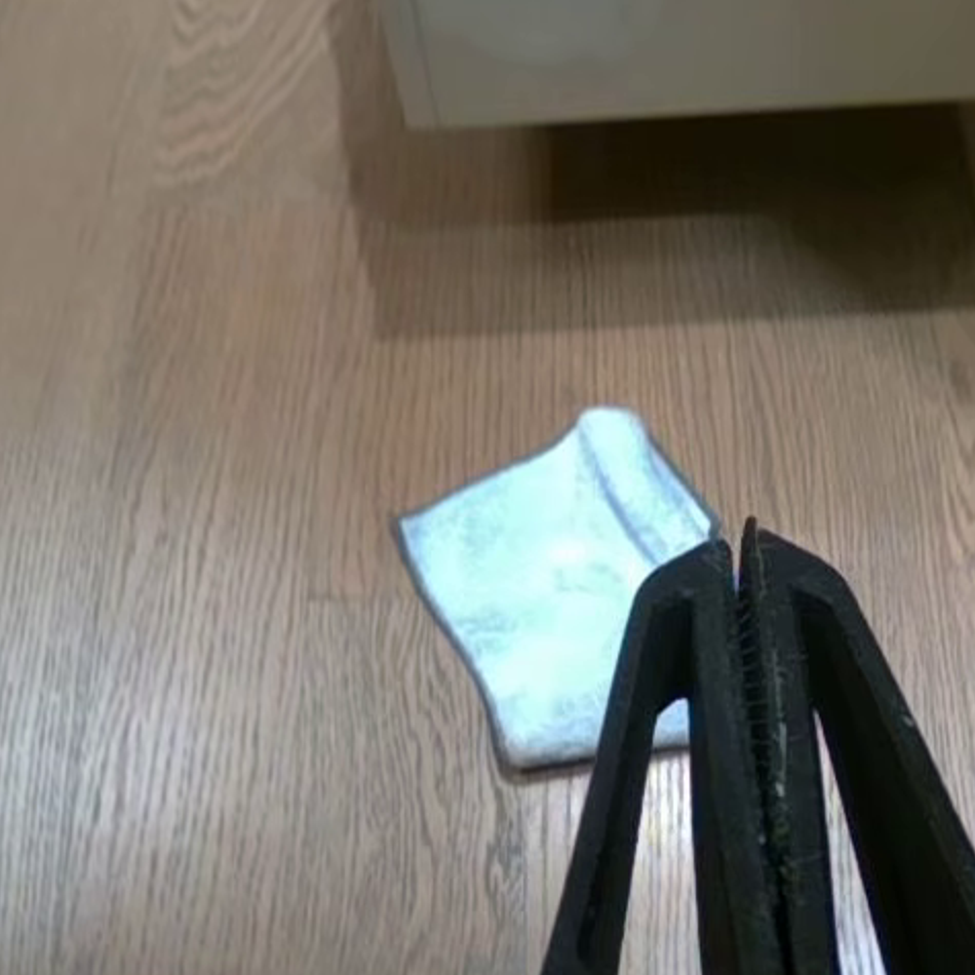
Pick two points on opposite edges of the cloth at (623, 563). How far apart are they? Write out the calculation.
True span: about 16.2 cm
Edge pixels: (464, 656), (709, 514)
Span in pixels = sqrt((709 - 464)^2 + (656 - 514)^2) = 283 px
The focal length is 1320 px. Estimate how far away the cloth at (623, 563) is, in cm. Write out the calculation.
Depth = focal length * true span / span in pixels = 1320 * 16.2 / 283 = 75.6 cm
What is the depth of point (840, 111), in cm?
92.0
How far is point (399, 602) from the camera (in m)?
0.777
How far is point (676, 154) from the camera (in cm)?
90.8
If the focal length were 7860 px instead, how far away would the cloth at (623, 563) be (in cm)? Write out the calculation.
Depth = focal length * true span / span in pixels = 7860 * 16.2 / 283 = 449.9 cm
